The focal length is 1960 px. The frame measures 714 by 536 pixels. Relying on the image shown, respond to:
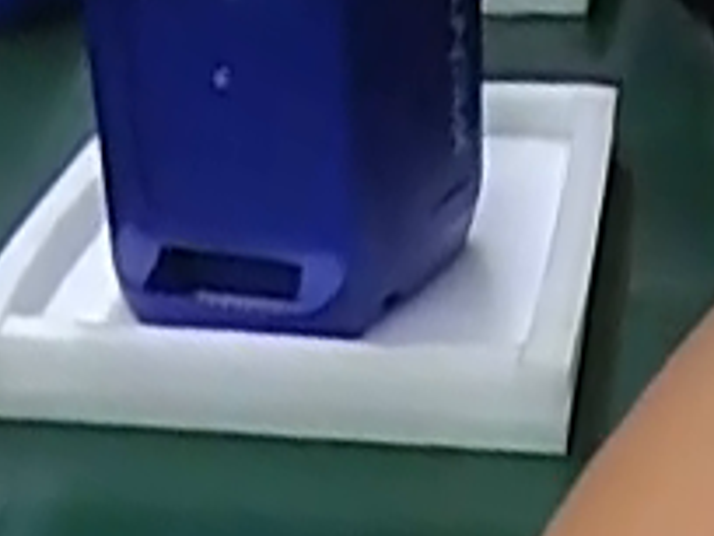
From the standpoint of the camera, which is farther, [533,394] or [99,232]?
[99,232]

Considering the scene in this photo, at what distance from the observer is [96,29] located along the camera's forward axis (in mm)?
936

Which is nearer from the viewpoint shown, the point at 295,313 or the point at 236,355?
the point at 236,355

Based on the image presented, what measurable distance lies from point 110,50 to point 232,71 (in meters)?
0.06

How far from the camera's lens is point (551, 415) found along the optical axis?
88.0 centimetres

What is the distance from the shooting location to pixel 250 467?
2.941ft

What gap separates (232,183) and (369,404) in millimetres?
126

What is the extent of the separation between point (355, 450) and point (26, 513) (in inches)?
5.99

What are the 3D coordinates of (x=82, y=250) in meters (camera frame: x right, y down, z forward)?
(-0.140, -0.009, 0.994)

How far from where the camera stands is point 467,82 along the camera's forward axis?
993 millimetres

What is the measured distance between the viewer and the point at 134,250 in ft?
3.19

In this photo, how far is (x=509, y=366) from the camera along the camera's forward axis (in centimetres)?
88.1

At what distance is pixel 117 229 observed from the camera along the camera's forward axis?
0.97 metres

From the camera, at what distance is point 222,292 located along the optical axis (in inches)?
38.61

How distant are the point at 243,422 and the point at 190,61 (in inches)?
6.84

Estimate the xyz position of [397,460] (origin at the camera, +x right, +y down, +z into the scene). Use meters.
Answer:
(0.018, 0.087, 0.886)

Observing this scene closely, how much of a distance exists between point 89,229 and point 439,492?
0.24 metres

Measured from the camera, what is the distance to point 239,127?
3.060 feet

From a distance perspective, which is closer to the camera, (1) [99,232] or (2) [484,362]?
(2) [484,362]

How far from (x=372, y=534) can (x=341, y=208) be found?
0.503 feet

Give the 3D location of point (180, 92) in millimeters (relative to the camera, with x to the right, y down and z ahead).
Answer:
(-84, -84, 934)
